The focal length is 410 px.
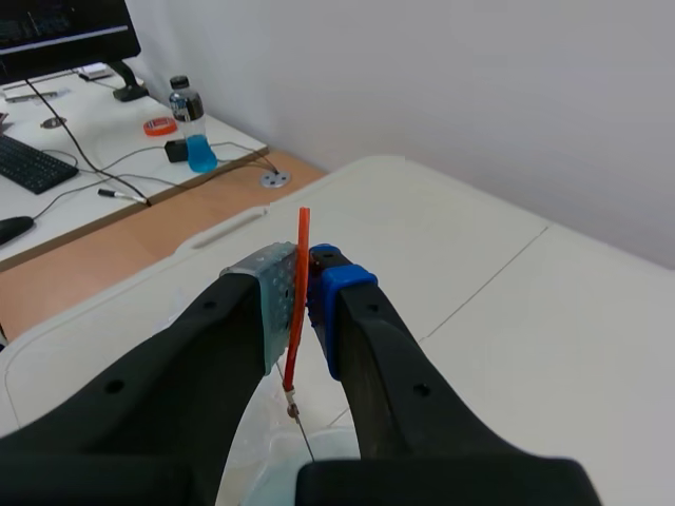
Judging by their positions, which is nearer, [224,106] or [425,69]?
[425,69]

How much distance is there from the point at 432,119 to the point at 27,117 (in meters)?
1.368

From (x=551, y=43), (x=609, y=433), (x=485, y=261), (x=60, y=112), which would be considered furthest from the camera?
(x=60, y=112)

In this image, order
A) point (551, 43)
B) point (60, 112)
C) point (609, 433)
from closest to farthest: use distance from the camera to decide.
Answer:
point (609, 433)
point (551, 43)
point (60, 112)

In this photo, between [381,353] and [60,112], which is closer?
[381,353]

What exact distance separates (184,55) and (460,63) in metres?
0.948

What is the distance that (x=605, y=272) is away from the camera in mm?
436

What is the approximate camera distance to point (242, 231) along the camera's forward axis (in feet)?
1.631

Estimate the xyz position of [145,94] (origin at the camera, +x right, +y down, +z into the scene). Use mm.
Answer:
(-702, -553, 1446)

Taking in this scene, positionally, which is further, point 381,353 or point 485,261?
point 485,261

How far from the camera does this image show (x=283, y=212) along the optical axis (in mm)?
522

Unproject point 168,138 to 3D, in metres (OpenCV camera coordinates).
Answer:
(-0.500, -0.319, 1.170)

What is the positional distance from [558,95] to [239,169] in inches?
29.28

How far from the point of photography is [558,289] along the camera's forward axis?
0.420 meters

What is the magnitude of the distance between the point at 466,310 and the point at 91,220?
0.832 meters

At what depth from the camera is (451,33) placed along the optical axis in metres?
0.600

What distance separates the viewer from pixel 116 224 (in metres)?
0.892

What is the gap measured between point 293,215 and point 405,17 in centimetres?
38.0

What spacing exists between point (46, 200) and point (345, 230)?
83.8 cm

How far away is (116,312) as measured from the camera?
1.330ft

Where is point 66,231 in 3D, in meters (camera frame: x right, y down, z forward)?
(-0.582, -0.040, 0.859)

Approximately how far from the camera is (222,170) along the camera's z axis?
1.031 m

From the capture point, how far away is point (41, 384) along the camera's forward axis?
34.7 centimetres
